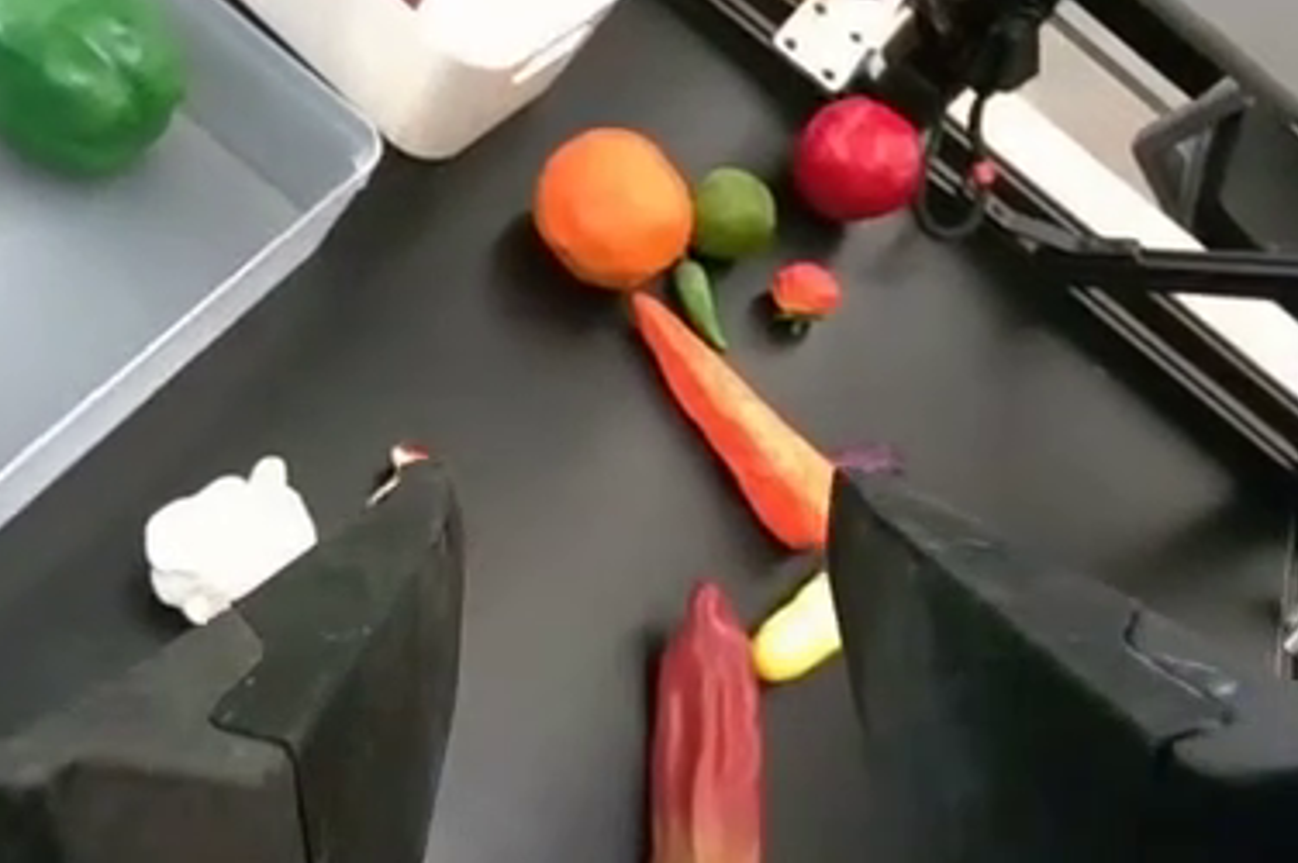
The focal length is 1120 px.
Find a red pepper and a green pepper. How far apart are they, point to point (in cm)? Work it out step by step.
Red pepper: pixel (702, 795), depth: about 40.9 cm
Green pepper: pixel (67, 60), depth: about 42.1 cm
Difference across the image: about 36.2 cm
Depth difference = 42.1 - 40.9 = 1.2 cm
Straight-line distance = sqrt(difference across the image^2 + depth difference^2) = sqrt(36.2^2 + 1.2^2) = 36.2 cm
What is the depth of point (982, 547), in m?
0.085
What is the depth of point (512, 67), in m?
0.504
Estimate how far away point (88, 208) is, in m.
0.467
